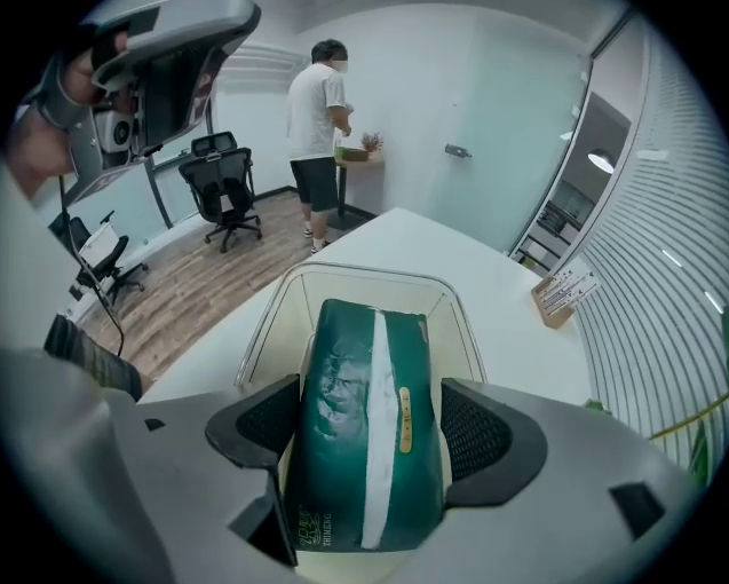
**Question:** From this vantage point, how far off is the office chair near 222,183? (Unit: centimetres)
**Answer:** 102.6

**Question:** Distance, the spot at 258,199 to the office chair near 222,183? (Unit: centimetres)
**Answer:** 146.8

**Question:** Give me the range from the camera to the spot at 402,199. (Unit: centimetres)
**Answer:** 176.9

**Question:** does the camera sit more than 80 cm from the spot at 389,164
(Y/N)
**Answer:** Y

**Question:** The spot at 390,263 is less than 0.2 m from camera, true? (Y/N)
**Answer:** N

